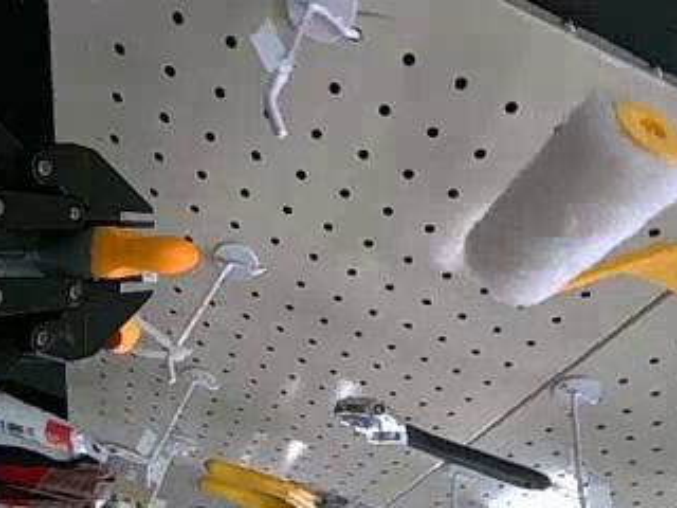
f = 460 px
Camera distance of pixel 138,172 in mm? 297
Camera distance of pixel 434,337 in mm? 349
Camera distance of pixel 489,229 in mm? 176
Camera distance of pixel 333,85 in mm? 245
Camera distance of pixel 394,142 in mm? 255
